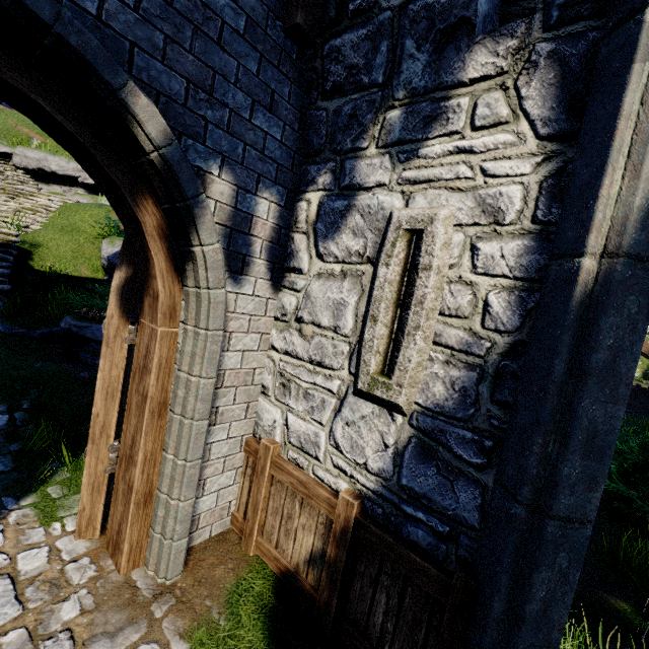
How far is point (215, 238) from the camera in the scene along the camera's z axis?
8.13 ft

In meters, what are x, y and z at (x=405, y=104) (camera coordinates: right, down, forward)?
(0.64, -1.74, 2.57)

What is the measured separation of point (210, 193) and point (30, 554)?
3472mm

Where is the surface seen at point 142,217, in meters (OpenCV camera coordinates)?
(-1.33, -0.78, 2.37)

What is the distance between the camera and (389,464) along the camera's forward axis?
2.49m

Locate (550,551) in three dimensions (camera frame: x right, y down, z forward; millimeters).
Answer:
(1161, 1166, 1670)

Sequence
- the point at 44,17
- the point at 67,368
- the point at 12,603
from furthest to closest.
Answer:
the point at 67,368 → the point at 12,603 → the point at 44,17

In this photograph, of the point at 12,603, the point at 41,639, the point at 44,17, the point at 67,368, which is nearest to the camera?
the point at 44,17

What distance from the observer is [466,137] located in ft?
7.49

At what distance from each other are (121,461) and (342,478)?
1987 millimetres

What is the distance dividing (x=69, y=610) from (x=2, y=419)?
11.4ft

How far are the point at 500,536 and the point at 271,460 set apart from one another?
203 cm

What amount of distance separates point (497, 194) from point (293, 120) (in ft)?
6.78

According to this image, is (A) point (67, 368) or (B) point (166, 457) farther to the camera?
(A) point (67, 368)

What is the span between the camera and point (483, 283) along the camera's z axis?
2.15 metres

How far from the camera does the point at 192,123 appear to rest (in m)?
2.44

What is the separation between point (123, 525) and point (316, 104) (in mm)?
4223

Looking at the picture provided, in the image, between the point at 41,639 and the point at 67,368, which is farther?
the point at 67,368

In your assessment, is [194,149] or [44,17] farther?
[194,149]

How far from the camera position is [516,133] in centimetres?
209

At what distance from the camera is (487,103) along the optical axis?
219cm

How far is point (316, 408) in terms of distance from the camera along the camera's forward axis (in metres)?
2.99

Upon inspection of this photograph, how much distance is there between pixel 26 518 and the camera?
3168 mm
